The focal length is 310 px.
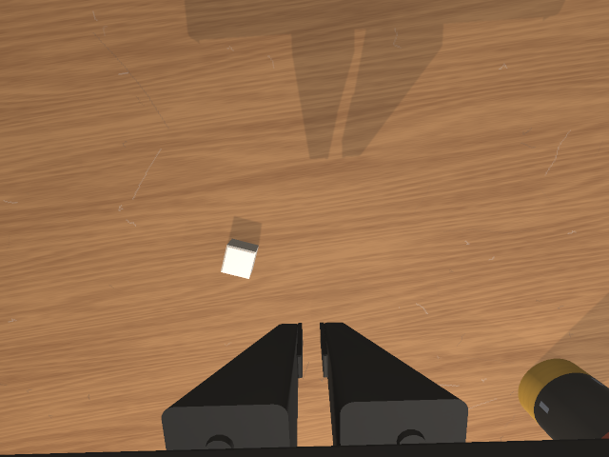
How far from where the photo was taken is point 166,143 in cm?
17.8

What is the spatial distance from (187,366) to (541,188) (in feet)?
0.82

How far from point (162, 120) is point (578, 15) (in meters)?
0.24

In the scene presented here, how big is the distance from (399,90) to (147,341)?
21.8 centimetres

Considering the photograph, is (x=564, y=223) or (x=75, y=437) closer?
(x=564, y=223)

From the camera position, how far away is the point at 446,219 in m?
0.19

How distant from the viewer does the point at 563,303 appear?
20.6 cm

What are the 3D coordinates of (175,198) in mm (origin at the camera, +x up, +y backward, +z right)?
(18, -184, -76)

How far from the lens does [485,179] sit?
187 mm

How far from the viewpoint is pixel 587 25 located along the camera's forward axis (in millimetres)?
171

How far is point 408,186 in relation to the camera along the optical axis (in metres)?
0.19

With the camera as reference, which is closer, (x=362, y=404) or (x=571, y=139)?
(x=362, y=404)

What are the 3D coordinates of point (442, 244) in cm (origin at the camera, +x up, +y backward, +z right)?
(-1.0, -19.5, 8.6)

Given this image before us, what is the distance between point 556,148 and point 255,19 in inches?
7.39

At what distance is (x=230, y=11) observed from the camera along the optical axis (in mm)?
165

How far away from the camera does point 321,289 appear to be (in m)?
0.20
